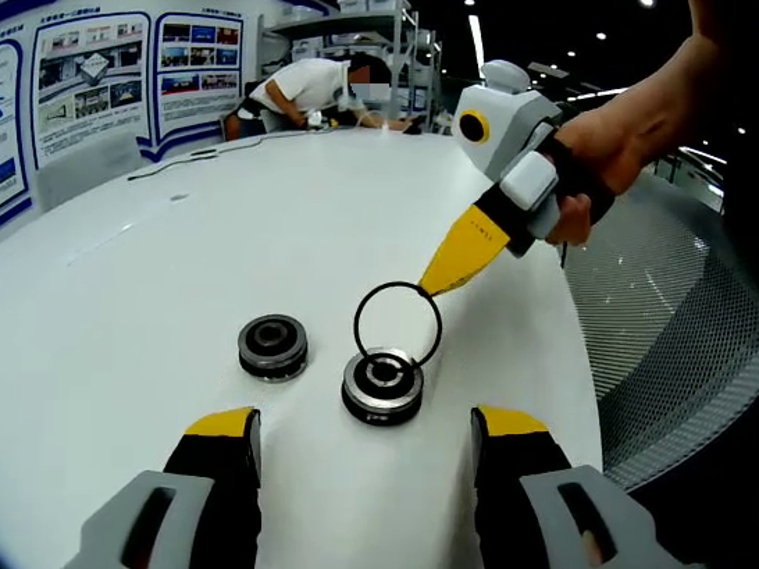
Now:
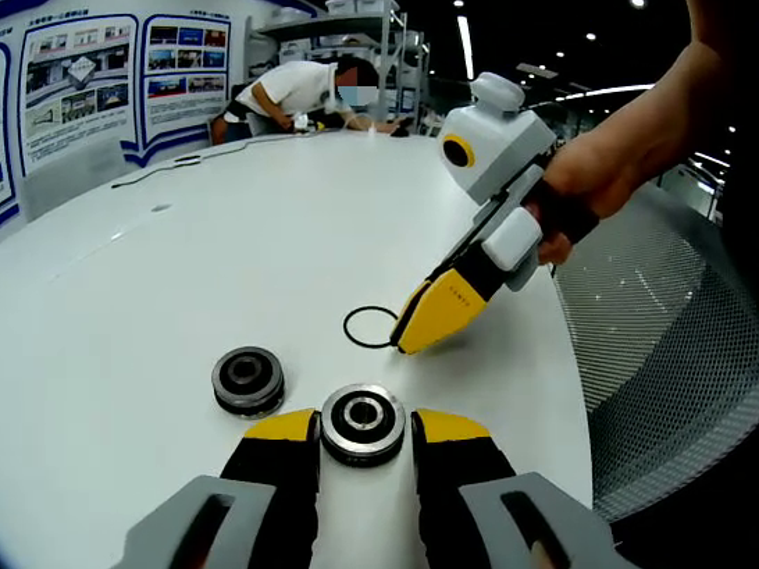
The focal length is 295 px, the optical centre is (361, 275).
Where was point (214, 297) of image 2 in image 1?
[237, 274]
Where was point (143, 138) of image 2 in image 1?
[157, 134]
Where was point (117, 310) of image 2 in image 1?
[139, 287]
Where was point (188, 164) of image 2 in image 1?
[204, 158]
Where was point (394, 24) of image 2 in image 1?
[405, 22]
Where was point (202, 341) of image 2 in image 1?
[225, 313]
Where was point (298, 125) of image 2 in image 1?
[311, 122]
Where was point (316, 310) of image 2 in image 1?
[336, 286]
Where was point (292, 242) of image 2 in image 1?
[312, 227]
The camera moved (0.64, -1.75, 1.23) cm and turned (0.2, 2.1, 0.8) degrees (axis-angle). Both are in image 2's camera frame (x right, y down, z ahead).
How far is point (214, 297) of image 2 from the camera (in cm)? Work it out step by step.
In image 1: (237, 274)
Lens distortion: too large to triangulate
Depth by eye ≈ 23.4 cm
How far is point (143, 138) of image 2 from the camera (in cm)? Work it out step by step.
In image 1: (157, 134)
Lens distortion: too large to triangulate
Depth by eye ≈ 164.2 cm
